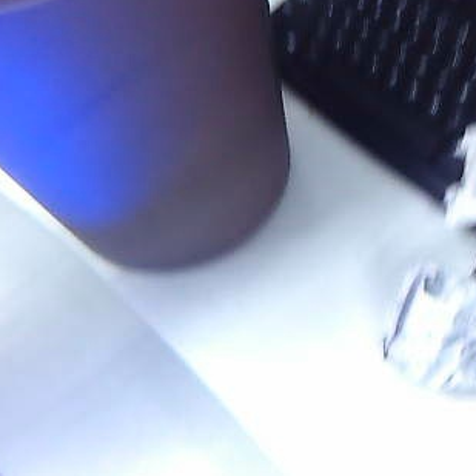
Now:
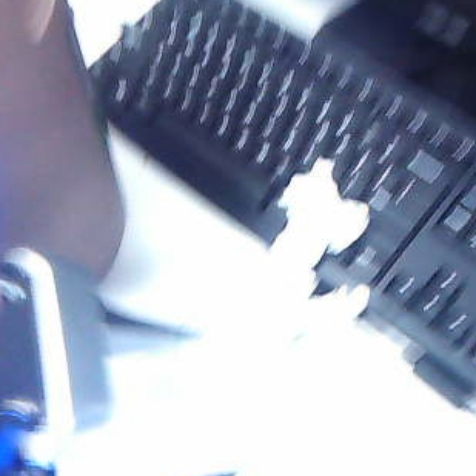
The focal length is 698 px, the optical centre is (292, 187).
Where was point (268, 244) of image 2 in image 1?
[436, 197]
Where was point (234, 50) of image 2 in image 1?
[408, 3]
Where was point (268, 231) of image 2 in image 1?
[438, 184]
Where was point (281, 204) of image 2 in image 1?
[454, 155]
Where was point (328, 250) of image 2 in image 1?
out of view
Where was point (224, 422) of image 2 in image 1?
[388, 376]
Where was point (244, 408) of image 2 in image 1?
[410, 364]
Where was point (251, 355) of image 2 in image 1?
[418, 311]
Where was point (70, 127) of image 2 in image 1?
[253, 60]
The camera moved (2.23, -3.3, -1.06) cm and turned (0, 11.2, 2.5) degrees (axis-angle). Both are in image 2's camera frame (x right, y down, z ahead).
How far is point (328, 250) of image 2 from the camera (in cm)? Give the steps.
Same point in image 1: out of view, so can't triangulate
Estimated depth ≈ 47.0 cm
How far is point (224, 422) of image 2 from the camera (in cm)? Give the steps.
Same point in image 1: (388, 376)
Lens distortion: small
Corrected for the turn = (388, 376) rotated by (0, -11.2, -2.5) degrees = (259, 373)
Shift in y = 373 − 422 = -49 px
Pixels from centre = 373 − 187 = 186 px
Depth = (focal length × move down − pixels from centre × move ahead) ÷ shift = (698 × (-3.3) − 186 × (-1.06)) ÷ (-49) = (-2303.4 − (-197.16)) ÷ (-49) = -2106.24 ÷ (-49) = 43.0 cm
